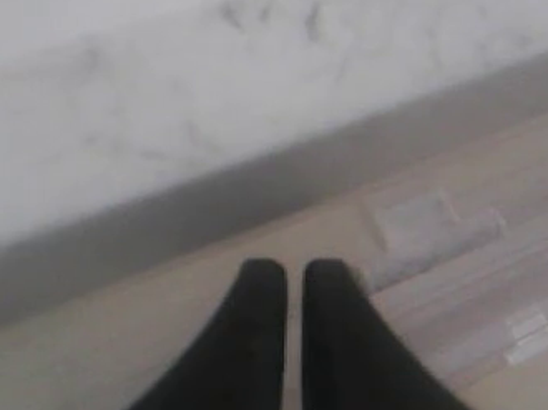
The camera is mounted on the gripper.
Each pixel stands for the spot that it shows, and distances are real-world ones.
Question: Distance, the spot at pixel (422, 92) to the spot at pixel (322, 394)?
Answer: Measured in 3D, the distance from the spot at pixel (422, 92) to the spot at pixel (322, 394) is 0.036 m.

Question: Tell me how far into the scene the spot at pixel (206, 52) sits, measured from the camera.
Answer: In camera coordinates, the spot at pixel (206, 52) has a depth of 0.069 m.

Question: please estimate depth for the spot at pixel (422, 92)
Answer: The distance from the camera to the spot at pixel (422, 92) is 0.071 m.

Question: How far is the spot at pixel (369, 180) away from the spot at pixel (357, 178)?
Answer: The spot at pixel (357, 178) lies at a distance from the spot at pixel (369, 180) of about 0.002 m.

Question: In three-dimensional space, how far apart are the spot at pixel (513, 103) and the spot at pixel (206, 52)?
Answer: From the spot at pixel (513, 103) to the spot at pixel (206, 52) it is 0.033 m.

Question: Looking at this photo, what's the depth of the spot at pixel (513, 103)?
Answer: Seen from the camera, the spot at pixel (513, 103) lies at a depth of 0.082 m.

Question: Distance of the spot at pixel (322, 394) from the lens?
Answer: The spot at pixel (322, 394) lies at roughly 0.089 m from the camera.

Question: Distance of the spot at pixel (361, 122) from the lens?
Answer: Along the camera's viewing axis, the spot at pixel (361, 122) is 0.070 m out.

